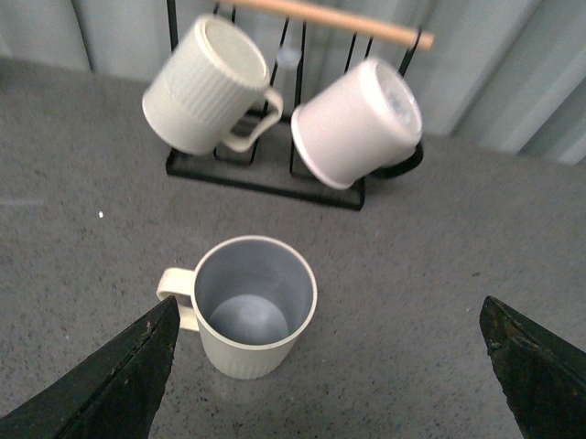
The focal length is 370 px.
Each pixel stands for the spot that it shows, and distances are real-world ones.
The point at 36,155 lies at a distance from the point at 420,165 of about 0.462 meters.
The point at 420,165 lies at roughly 0.492 meters from the camera.
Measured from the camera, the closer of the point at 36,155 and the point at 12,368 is the point at 12,368.
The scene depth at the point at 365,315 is 0.345 meters.
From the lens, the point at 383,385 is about 0.309 meters away.
